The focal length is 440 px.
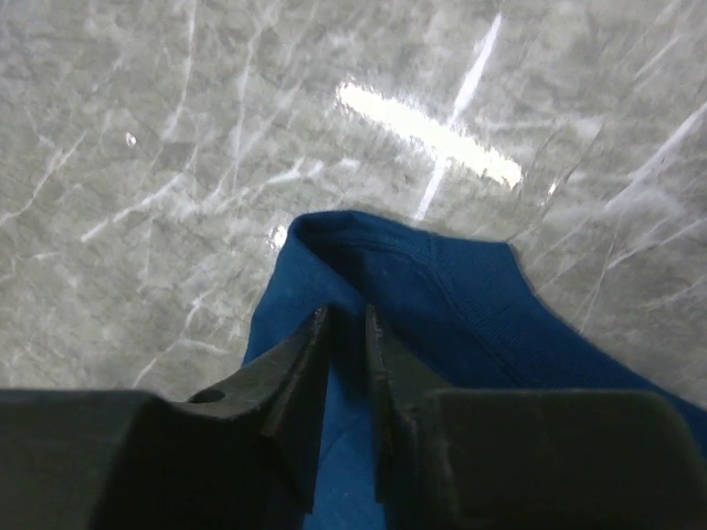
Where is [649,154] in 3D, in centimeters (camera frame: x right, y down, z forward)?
(8.3, -3.2, 12.5)

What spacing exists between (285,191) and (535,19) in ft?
0.348

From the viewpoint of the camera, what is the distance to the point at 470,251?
0.146 metres

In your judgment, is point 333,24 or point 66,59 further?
point 66,59

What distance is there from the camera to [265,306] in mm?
173

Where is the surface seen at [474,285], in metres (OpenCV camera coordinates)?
(0.038, 0.008, 0.145)

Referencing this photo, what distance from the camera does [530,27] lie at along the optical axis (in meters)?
0.133

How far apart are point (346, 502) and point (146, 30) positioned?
0.755 ft

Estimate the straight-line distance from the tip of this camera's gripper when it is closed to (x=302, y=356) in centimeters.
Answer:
5.0

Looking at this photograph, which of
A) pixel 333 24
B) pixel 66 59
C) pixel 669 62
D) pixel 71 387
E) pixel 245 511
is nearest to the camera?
pixel 245 511

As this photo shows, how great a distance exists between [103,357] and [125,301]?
0.130 ft

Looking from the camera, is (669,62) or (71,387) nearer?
(669,62)

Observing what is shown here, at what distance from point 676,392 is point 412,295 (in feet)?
0.279

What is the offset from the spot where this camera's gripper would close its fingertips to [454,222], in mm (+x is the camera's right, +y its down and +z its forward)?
(37, -32, 1)

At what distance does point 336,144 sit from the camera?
6.50 inches

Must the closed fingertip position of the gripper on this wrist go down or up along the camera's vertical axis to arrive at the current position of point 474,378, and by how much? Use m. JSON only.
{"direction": "down", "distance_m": 0.021}

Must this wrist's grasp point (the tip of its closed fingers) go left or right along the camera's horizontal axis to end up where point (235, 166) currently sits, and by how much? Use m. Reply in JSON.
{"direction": "left", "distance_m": 0.049}

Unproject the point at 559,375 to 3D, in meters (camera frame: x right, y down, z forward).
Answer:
(0.063, 0.036, 0.138)

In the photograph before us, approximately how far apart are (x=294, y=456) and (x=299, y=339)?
0.033m

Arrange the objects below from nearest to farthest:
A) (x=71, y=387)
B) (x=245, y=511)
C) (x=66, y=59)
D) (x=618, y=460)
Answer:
(x=618, y=460) < (x=245, y=511) < (x=66, y=59) < (x=71, y=387)

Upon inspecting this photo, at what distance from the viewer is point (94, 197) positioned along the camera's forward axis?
22.6 centimetres

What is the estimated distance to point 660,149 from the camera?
0.405ft

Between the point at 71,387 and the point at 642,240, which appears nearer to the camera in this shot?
the point at 642,240

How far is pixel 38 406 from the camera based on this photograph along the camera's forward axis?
0.033m

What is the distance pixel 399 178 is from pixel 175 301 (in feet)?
0.419

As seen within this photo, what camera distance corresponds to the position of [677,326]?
0.417 ft

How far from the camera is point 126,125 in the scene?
0.688 feet
